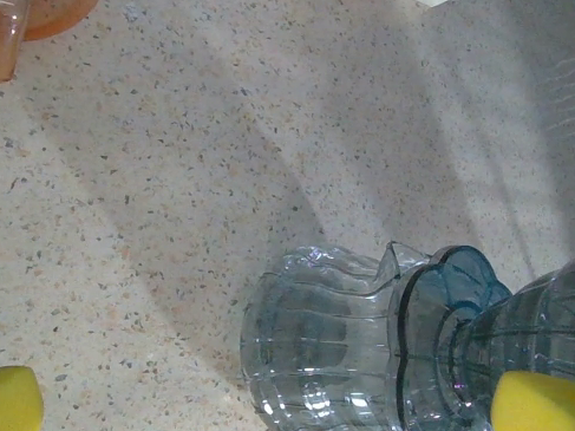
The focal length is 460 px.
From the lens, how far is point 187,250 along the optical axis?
0.749 feet

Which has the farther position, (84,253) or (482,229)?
(482,229)

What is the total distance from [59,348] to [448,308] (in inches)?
6.32

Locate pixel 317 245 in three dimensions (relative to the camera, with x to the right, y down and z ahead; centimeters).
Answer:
(1.8, 1.8, 28.6)

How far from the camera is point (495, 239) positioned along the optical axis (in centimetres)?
43.2

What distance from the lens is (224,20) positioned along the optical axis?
264 mm

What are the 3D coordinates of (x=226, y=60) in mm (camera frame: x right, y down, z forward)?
(-35, -88, 261)

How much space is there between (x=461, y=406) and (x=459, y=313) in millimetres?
36

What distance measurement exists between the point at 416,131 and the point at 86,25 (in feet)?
0.839

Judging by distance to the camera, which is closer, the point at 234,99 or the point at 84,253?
the point at 84,253

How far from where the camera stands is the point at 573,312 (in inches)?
5.10

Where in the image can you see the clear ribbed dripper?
(448, 380)

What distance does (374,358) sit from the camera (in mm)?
183

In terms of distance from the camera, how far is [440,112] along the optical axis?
0.401 m

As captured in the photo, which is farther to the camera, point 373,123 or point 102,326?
point 373,123

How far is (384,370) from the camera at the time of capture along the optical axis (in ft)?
0.584

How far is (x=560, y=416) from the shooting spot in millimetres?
75
